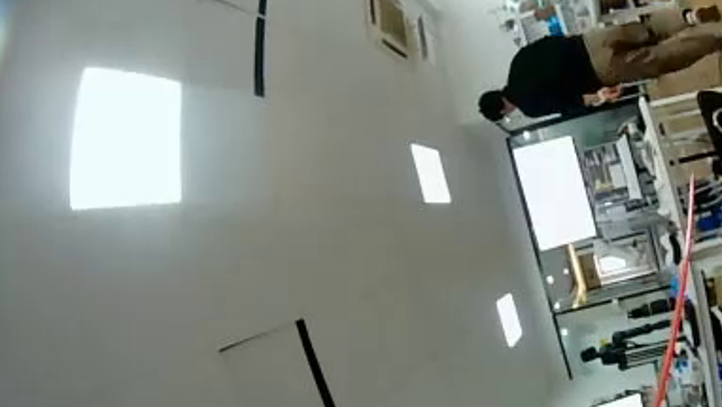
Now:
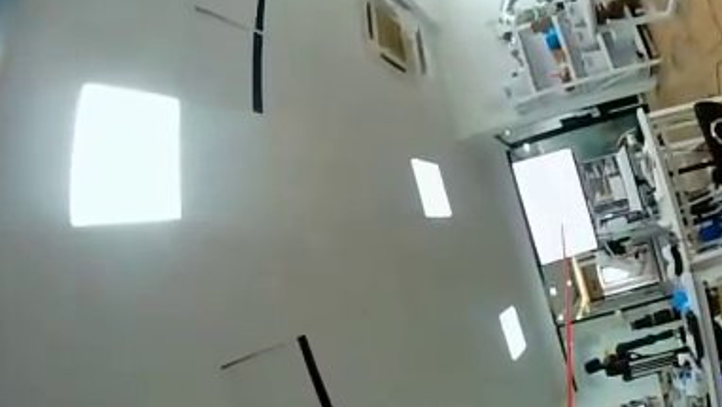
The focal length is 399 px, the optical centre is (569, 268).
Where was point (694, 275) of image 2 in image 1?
[692, 264]
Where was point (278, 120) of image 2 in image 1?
[280, 104]
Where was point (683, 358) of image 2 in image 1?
[679, 347]
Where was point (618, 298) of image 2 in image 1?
[615, 287]
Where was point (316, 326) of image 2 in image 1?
[314, 308]
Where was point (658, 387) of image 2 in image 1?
[654, 376]
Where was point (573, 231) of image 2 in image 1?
[569, 220]
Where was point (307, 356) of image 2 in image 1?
[304, 340]
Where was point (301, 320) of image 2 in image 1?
[299, 303]
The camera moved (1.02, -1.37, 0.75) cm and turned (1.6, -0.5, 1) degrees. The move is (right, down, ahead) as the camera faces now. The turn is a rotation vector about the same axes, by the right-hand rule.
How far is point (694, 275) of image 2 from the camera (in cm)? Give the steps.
Same point in image 1: (692, 264)
Lens distortion: small
Corrected for the turn = (692, 264) rotated by (-1.6, 0.5, -1) degrees = (696, 273)
Parallax in x = 696 - 694 = 2 px, too small to triangulate
Estimated depth ≈ 182.2 cm
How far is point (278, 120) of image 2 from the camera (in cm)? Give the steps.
Same point in image 1: (280, 104)
Lens distortion: too large to triangulate
Estimated depth ≈ 173.6 cm
